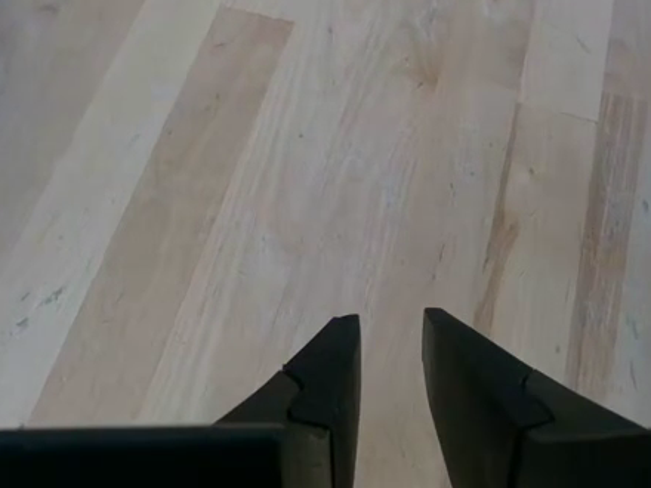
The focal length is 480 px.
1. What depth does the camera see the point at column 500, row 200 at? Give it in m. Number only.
0.251
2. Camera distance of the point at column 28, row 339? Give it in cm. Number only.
23.5
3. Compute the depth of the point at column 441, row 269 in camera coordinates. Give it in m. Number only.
0.240
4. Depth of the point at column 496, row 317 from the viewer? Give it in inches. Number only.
9.1
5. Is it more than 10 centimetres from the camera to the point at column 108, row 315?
yes
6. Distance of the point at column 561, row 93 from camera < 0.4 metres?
yes
